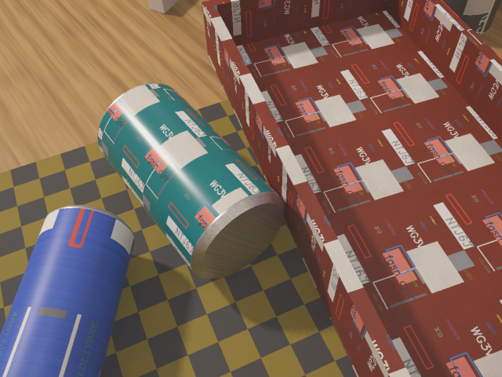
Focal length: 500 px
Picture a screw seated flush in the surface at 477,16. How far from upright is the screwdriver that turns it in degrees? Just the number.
90
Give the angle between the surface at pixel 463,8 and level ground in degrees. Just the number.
90
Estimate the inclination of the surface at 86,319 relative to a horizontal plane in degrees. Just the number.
49
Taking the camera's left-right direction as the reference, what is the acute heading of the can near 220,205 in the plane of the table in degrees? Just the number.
53
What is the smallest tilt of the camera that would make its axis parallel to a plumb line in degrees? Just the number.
37
